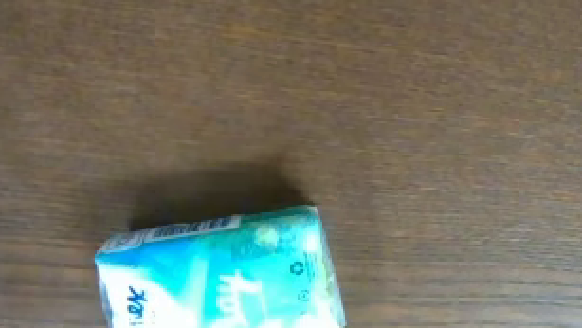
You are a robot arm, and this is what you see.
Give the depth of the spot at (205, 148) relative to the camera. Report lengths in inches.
The camera is 9.2 inches from the spot at (205, 148).
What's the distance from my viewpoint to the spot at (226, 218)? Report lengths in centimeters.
It's roughly 22.4 centimeters from the lens.
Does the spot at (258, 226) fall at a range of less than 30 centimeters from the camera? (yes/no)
yes
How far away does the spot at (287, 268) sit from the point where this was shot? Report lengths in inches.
8.2 inches from the camera.
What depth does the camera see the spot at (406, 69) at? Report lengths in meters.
Maybe 0.222 meters.
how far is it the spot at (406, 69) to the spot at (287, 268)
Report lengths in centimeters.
It comes to 8.3 centimeters.
